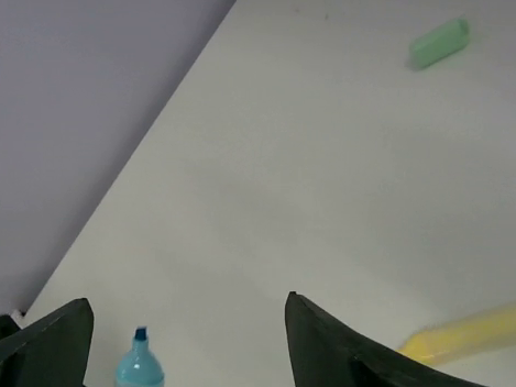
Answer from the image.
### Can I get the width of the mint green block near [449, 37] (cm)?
About 2.3 cm, judging by the image.

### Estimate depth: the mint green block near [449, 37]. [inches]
13.5 in, roughly.

